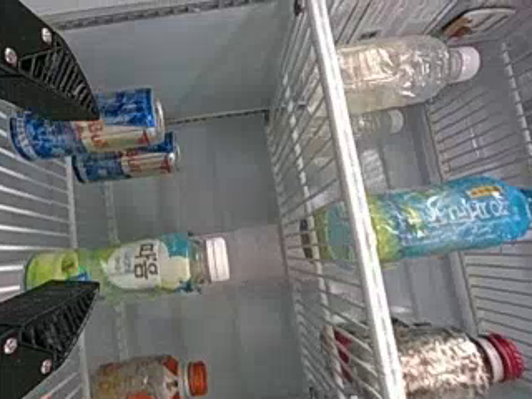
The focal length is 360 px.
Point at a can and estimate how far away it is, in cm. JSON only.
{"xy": [152, 160], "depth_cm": 45.6}
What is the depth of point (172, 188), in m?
0.627
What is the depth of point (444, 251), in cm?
31.7
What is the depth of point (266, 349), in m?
0.594
